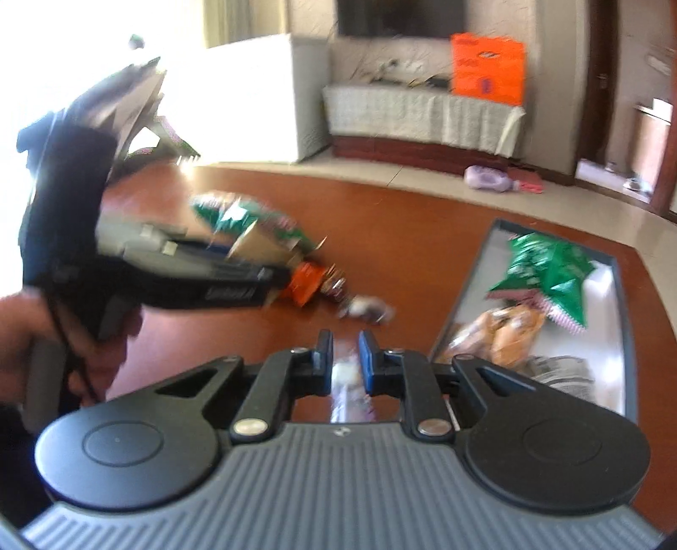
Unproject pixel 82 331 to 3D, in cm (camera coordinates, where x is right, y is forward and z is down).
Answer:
(-14.8, 12.5, 4.0)

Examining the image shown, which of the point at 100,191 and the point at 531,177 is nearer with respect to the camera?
the point at 100,191

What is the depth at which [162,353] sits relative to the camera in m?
0.257

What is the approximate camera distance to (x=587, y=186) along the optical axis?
5.795ft

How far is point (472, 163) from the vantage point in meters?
1.737

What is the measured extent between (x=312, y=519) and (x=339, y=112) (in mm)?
2140

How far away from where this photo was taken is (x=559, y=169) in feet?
5.816

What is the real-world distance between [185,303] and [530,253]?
0.887ft

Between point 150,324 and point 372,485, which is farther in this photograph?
point 150,324

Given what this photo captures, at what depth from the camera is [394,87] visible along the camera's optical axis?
69.68 inches

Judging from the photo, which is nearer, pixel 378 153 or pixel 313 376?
pixel 313 376

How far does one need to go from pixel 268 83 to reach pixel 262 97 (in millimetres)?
112

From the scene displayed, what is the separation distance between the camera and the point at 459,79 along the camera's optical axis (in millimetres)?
1489

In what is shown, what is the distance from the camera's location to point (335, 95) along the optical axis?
1848 millimetres

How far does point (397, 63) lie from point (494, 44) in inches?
33.82

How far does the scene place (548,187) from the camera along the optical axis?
174.2cm

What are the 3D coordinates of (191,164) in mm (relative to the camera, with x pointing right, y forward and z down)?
(-405, 726, -256)
